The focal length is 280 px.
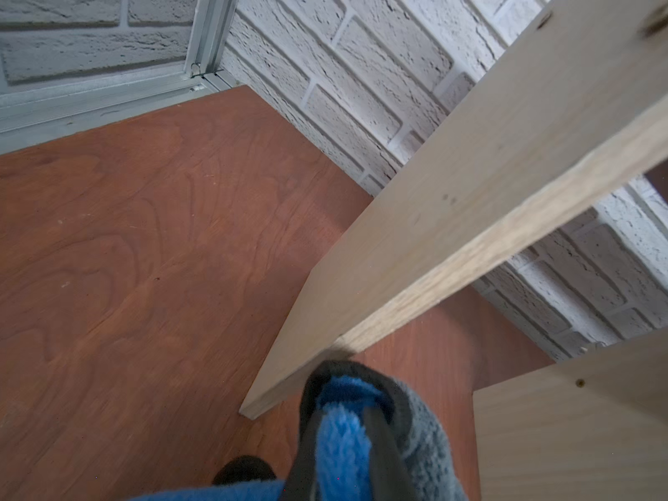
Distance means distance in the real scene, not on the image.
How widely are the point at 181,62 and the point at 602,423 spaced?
60.2cm

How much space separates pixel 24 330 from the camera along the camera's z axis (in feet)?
0.529

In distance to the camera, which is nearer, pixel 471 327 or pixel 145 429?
pixel 145 429

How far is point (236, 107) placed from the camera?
1.179 feet

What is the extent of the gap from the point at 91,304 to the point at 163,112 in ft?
0.641

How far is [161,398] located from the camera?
0.176 m

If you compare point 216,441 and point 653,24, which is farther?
point 216,441

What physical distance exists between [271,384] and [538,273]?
48.9cm

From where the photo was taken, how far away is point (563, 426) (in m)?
0.249

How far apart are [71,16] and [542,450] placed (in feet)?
1.901

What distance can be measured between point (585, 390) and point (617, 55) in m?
0.298

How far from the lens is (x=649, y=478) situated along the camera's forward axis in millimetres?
192

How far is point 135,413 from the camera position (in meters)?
0.167

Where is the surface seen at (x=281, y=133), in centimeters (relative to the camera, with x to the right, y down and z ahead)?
(-7.1, -15.1, 38.5)

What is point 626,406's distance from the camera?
221 millimetres

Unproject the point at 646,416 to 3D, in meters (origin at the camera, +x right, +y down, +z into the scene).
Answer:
(0.246, 0.122, 0.208)

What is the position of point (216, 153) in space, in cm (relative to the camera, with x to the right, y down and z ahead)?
(-12.3, -9.7, 30.0)

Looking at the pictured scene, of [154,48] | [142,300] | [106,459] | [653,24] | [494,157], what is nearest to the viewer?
[653,24]

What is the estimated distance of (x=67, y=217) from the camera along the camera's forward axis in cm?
19.8

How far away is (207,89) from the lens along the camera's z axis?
0.388 meters

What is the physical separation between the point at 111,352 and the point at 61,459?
0.048 m

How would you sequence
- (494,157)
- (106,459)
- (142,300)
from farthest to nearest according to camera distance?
1. (142,300)
2. (106,459)
3. (494,157)

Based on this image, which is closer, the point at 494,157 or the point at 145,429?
the point at 494,157
